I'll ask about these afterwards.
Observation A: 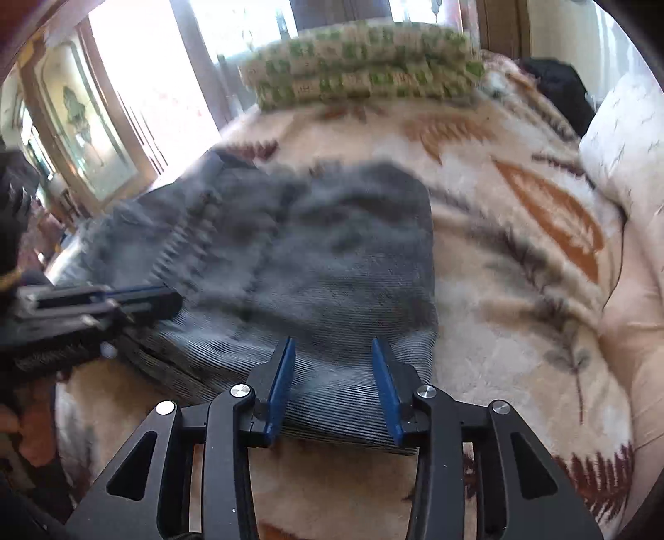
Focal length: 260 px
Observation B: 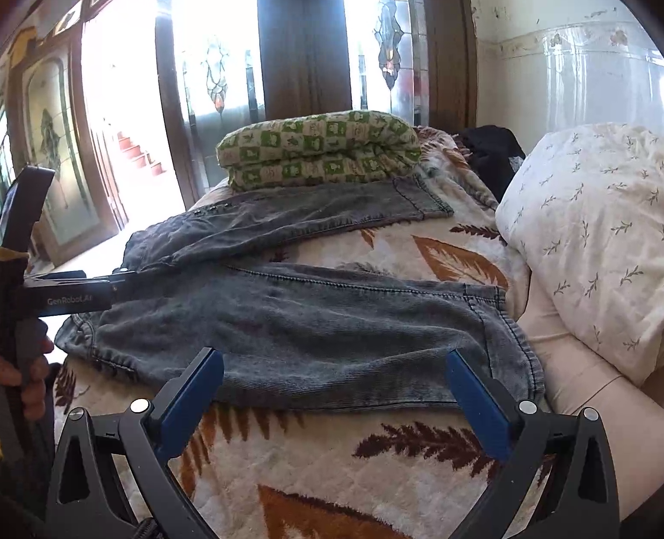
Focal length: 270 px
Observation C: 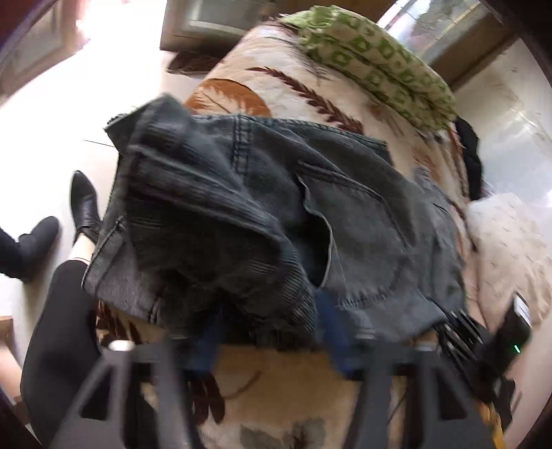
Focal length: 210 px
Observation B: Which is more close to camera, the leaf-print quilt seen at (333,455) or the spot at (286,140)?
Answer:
leaf-print quilt seen at (333,455)
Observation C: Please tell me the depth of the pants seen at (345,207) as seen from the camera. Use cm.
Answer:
16.8
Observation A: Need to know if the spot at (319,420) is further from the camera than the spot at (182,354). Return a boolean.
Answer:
false
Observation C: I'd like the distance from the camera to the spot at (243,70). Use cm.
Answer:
24.2
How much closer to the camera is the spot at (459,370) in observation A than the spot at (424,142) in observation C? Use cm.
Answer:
31.1
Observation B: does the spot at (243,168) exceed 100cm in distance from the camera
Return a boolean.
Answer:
false
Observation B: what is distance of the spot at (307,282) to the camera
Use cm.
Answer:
31.5
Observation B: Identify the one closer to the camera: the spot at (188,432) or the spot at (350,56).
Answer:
spot at (188,432)
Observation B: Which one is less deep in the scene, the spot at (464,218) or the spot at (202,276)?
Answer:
spot at (202,276)
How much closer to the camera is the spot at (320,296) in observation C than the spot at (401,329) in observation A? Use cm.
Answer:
2.0
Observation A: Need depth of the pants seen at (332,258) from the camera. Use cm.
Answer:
14.7
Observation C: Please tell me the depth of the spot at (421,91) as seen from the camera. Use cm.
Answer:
32.8
